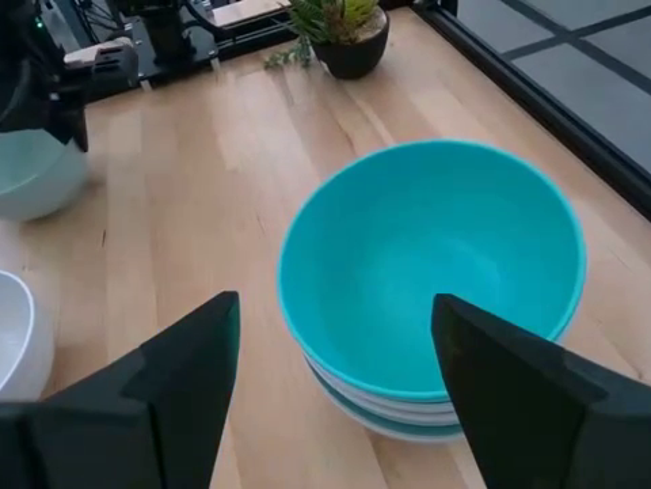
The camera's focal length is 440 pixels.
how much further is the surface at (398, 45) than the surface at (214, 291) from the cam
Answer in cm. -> ~22.0 cm.
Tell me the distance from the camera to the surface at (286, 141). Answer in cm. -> ~51.5 cm.
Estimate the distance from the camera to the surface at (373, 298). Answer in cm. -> ~28.0 cm.
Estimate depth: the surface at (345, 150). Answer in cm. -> ~49.3 cm.
